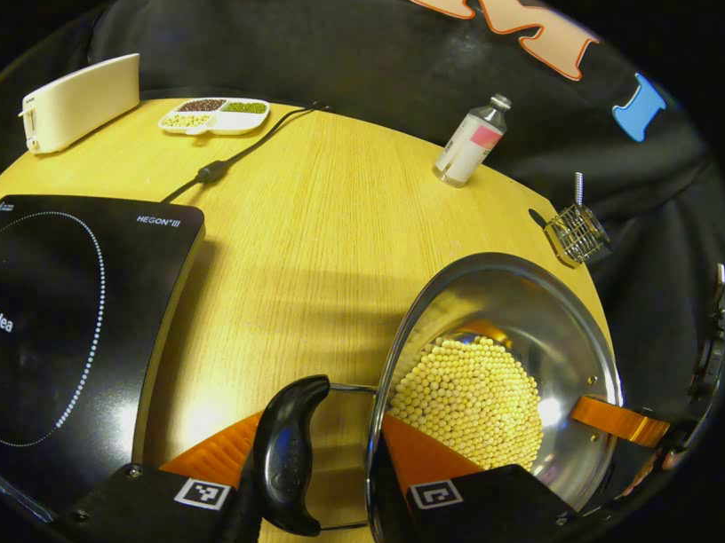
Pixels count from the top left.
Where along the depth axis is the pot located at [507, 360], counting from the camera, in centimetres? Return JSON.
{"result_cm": 21.0}
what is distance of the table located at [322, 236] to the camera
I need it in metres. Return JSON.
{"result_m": 0.253}
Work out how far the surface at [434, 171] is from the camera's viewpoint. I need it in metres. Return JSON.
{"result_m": 0.418}
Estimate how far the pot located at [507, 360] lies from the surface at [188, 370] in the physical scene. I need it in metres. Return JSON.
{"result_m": 0.244}
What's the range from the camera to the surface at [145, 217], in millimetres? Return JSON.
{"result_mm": 143}
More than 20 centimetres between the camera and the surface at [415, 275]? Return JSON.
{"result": true}
